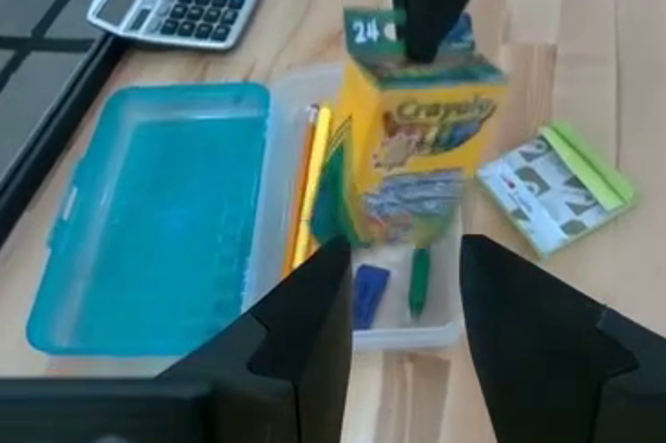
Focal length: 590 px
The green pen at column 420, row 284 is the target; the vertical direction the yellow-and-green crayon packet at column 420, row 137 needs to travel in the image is down.
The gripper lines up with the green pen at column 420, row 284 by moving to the right.
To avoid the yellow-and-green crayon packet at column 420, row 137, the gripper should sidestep left.
